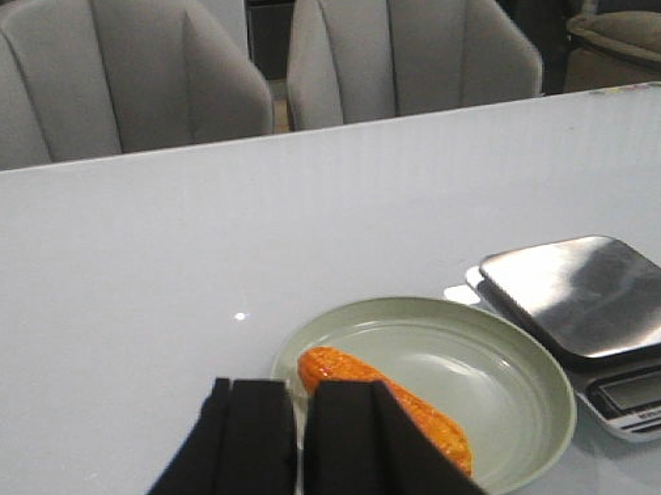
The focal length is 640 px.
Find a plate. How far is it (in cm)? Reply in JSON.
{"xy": [462, 358], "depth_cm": 48.1}
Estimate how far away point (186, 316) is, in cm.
55.5
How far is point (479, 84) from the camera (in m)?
1.25
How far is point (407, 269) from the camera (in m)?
0.60
